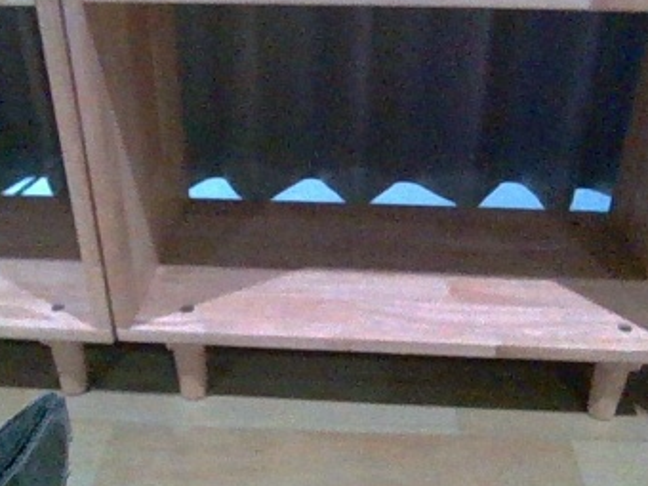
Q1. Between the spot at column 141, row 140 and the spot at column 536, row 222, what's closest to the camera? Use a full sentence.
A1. Checking the spot at column 141, row 140 against the spot at column 536, row 222, the one with less depth is the spot at column 141, row 140.

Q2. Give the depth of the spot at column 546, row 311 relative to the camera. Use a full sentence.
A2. The distance between the camera and the spot at column 546, row 311 comes out to 83.7 cm.

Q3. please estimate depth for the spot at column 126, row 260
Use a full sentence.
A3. The scene depth at the spot at column 126, row 260 is 80.1 cm.

